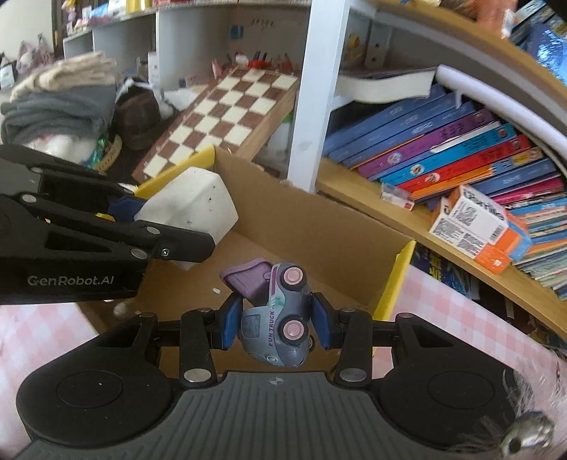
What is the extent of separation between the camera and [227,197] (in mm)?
164

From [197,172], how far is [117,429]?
0.148 meters

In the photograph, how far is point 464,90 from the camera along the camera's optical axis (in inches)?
7.42

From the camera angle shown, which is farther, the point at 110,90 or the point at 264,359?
the point at 110,90

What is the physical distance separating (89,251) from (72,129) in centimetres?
38.3

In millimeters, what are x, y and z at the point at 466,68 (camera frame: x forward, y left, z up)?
(329, -372, 324)

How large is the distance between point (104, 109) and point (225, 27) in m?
0.457

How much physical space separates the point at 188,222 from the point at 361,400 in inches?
5.16

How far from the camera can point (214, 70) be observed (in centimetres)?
53.5

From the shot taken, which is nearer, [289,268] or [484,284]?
[289,268]

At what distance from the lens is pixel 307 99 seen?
30.5 cm

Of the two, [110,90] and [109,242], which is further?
[110,90]

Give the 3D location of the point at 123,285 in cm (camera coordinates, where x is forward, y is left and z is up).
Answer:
(9.0, 5.9, -2.0)

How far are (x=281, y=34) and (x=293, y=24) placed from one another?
0.043m

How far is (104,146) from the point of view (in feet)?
1.199

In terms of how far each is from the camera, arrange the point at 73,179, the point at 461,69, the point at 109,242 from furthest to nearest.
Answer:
the point at 461,69
the point at 73,179
the point at 109,242

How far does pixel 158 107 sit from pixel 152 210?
13.68 inches

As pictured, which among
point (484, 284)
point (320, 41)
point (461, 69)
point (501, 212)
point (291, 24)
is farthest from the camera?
point (291, 24)

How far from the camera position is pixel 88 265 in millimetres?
71

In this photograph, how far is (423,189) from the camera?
366 millimetres

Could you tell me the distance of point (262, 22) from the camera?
52.2cm

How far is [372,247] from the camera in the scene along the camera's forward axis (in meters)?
0.244

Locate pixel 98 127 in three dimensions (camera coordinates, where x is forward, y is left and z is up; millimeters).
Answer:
(329, 281, 173)
